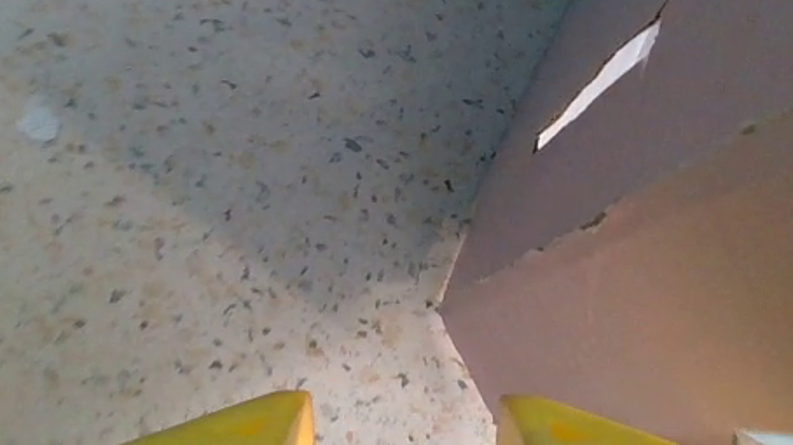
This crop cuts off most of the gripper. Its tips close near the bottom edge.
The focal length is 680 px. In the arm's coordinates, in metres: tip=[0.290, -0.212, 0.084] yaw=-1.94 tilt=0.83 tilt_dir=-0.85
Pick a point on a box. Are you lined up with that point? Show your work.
Box: at (678, 219)
Spot straight below the gripper: (267, 397)
Gap right in the picture ≈ 0.020 m
Gap up in the picture ≈ 0.026 m
Picture right, in the arm's axes = (cos(yaw), sin(yaw)) = (cos(-1.94), sin(-1.94)) = (-0.361, -0.933)
Picture up, in the arm's axes = (-sin(yaw), cos(yaw)) = (0.933, -0.361)
Move = gap right * picture right + gap up * picture up = 0.020 * (-0.361, -0.933) + 0.026 * (0.933, -0.361) = (0.017, -0.028) m
New position = tip + move = (0.290, -0.212) + (0.017, -0.028) = (0.307, -0.240) m
Distance to move = sqrt(0.017^2 + (-0.028)^2) = 0.033 m
Lined up (within 0.02 m)? 0.033 >= 0.02, so no
